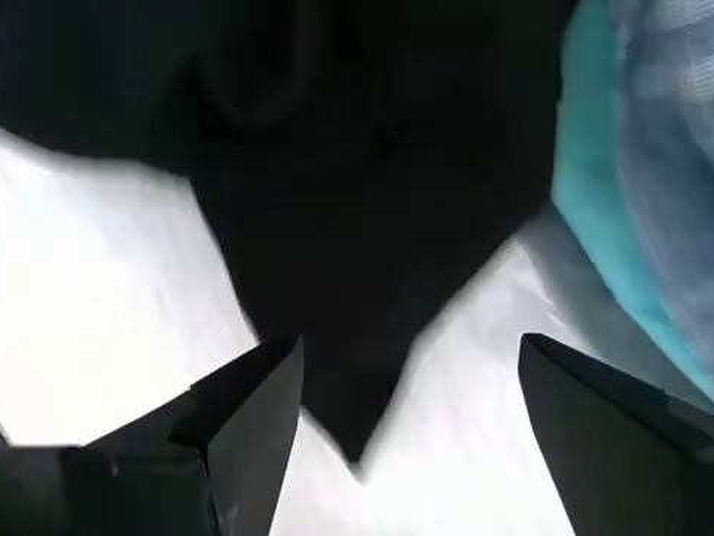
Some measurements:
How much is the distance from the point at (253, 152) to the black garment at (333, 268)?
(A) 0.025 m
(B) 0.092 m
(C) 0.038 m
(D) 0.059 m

D

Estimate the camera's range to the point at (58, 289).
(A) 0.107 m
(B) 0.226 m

B

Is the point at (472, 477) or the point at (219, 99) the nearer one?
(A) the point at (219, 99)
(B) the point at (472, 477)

A

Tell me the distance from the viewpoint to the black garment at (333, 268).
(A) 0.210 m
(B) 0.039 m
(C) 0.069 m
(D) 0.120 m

A

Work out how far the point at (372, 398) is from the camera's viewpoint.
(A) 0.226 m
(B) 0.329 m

A

